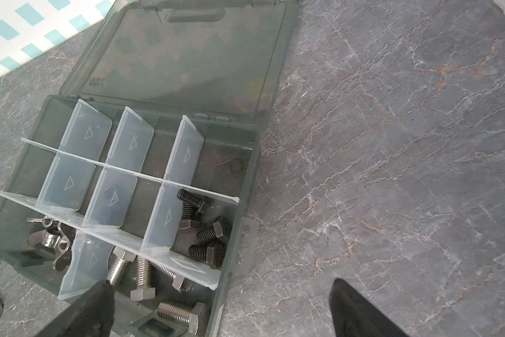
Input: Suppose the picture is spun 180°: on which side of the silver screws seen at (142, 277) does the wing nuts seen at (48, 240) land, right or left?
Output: Right.
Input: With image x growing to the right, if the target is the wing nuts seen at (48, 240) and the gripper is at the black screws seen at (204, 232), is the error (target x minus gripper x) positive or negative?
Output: Negative.
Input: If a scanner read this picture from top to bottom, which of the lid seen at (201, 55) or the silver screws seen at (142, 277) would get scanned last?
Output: The silver screws.
